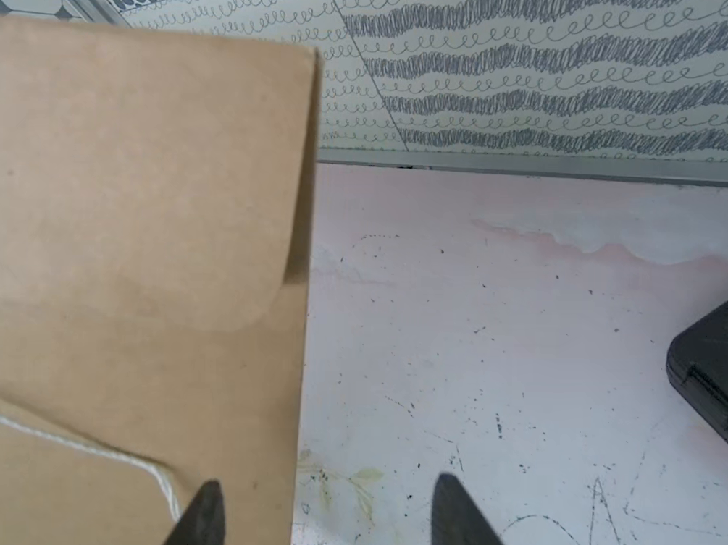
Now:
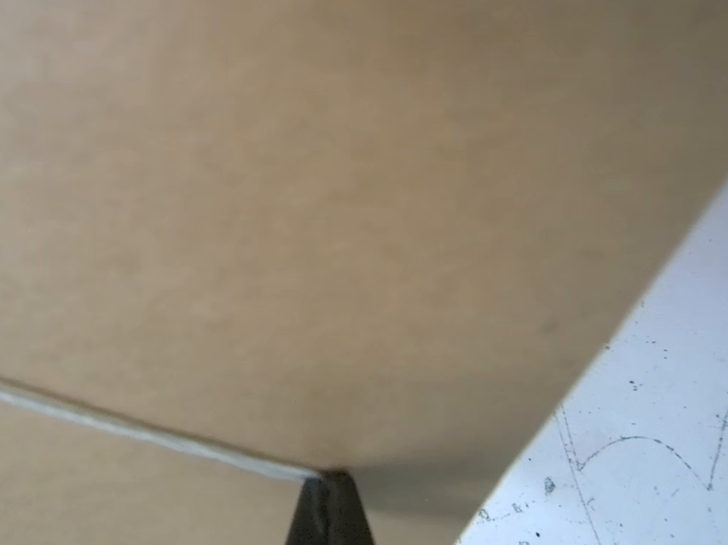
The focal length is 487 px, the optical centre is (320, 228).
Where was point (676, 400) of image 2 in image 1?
[556, 477]
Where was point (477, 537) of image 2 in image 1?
out of view
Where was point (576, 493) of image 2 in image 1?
out of view
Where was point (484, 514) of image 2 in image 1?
out of view
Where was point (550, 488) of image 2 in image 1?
out of view
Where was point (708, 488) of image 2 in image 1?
out of view
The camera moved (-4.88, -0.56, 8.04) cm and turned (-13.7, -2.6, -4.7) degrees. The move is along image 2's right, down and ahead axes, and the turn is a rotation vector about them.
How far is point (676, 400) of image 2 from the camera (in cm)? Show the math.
Match in image 1: (556, 477)
Lens distortion: small, but non-square pixels can throw off triangulation
Depth ≈ 32.9 cm
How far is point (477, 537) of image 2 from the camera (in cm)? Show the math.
Match in image 1: out of view, so can't triangulate
Depth ≈ 35.2 cm
